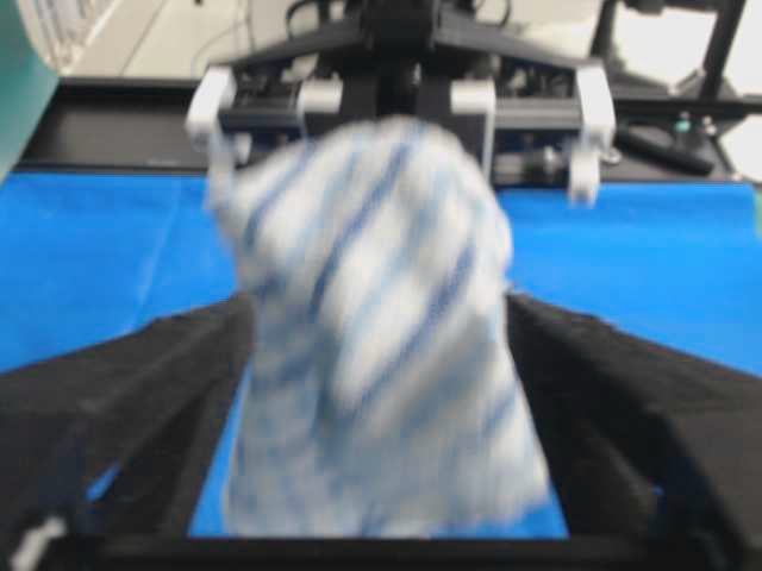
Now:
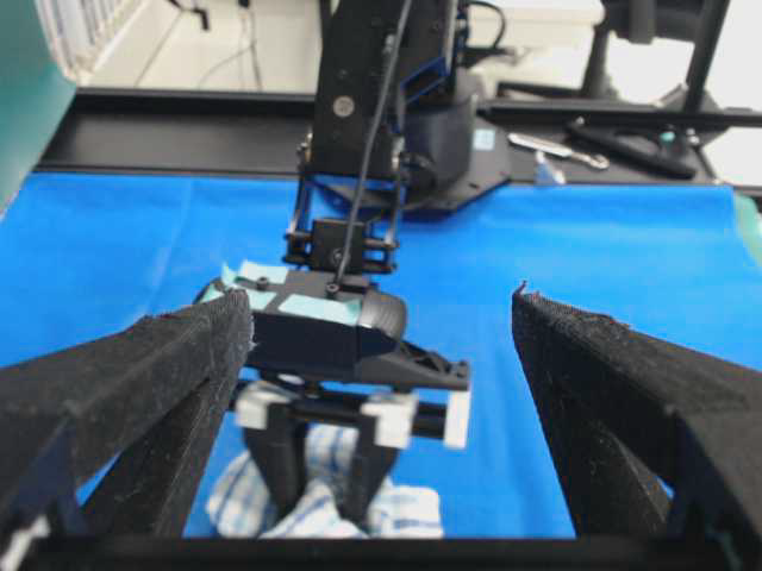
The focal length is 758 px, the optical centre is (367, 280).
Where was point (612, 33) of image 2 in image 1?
[621, 3]
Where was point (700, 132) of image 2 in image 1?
[717, 121]
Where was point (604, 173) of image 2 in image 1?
[617, 168]
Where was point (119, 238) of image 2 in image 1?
[105, 245]
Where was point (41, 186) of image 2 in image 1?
[22, 186]
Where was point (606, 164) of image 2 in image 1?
[619, 158]
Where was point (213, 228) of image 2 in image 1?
[204, 233]
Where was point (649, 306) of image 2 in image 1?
[666, 318]
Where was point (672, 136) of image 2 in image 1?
[687, 125]
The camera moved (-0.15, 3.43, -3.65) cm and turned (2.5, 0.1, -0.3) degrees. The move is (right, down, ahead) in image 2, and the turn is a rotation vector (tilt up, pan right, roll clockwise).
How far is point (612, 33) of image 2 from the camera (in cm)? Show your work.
Same point in image 1: (621, 3)
Lens distortion: small
Without the rotation = (621, 3) rotated by (-2.5, -0.1, 0.3) degrees = (617, 41)
Parallax in y = 41 - 33 = 8 px, too small to triangulate
Depth ≈ 213.1 cm
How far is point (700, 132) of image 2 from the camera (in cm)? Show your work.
Same point in image 1: (717, 121)
Lens distortion: small
Without the rotation = (717, 121) rotated by (-2.5, -0.1, 0.3) degrees = (713, 157)
Parallax in y = 157 - 132 = 25 px
Pixels from centre = 157 - 280 = -123 px
Depth = (focal length × move down - pixels from centre × move ahead) / parallax = (758 × 3.43 - (-123) × (-3.65)) / 25 = (2599.94 - 448.95) / 25 = 2150.99 / 25 = 86.0 cm
